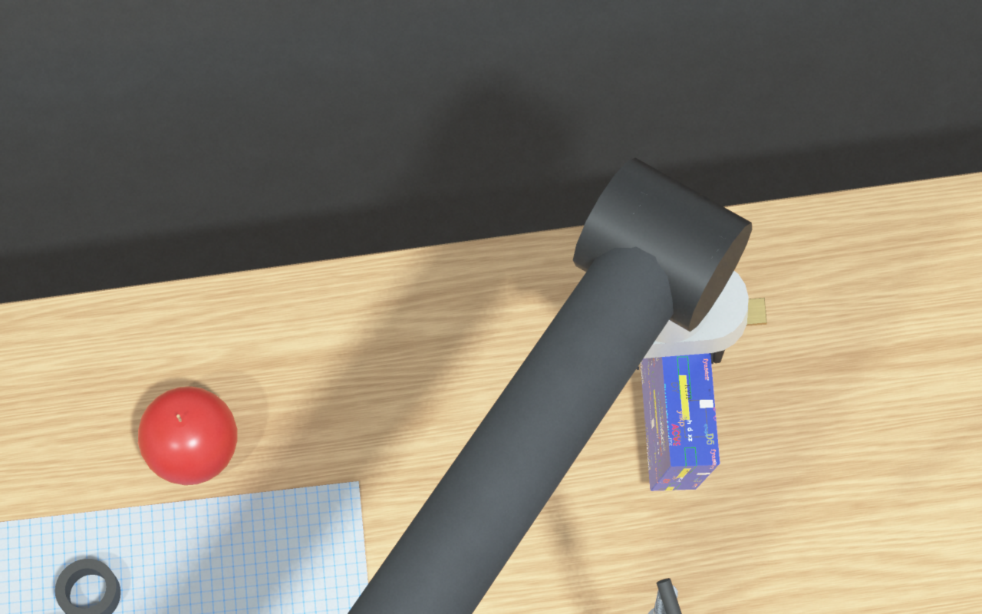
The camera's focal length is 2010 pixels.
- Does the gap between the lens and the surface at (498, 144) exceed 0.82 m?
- Yes
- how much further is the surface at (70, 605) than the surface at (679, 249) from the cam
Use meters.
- 0.36 m
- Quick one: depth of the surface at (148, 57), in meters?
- 1.77 m
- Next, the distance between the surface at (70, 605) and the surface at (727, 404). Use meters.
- 0.54 m
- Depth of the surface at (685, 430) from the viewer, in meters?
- 1.48 m
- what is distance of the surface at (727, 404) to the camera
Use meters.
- 1.63 m
